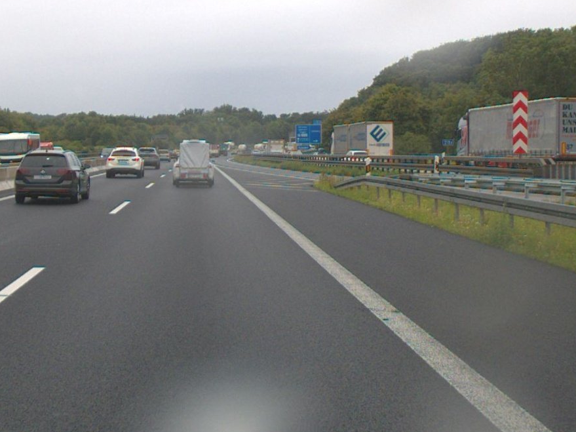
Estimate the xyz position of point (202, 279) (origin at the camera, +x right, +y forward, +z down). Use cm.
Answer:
(-104, 1282, 73)

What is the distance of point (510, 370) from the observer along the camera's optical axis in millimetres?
7762

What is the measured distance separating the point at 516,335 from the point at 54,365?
400 cm

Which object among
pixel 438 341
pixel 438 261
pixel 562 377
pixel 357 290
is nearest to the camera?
pixel 562 377

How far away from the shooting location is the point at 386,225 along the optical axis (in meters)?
22.3

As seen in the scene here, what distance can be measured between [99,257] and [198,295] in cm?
406

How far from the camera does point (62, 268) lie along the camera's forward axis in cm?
1365

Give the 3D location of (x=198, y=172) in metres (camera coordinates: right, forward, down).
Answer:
(-3.69, 43.47, -1.69)

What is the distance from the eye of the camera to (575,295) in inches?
464

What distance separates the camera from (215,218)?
2404 cm

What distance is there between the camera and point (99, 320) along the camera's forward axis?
31.7 feet

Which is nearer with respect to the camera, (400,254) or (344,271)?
(344,271)

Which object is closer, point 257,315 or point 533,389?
point 533,389

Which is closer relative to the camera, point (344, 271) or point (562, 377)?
point (562, 377)

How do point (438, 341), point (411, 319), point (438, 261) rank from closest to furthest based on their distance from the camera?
1. point (438, 341)
2. point (411, 319)
3. point (438, 261)

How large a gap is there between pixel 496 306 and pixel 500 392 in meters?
4.06

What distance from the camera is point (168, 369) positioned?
7.51m

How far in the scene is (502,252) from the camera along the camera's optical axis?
1684cm

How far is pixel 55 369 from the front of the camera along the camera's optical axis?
24.3 ft

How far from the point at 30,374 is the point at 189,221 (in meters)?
15.6

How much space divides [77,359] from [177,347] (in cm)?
83

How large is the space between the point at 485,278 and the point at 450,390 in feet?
21.2

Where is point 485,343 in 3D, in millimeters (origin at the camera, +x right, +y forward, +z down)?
(1616, 8874, 986)
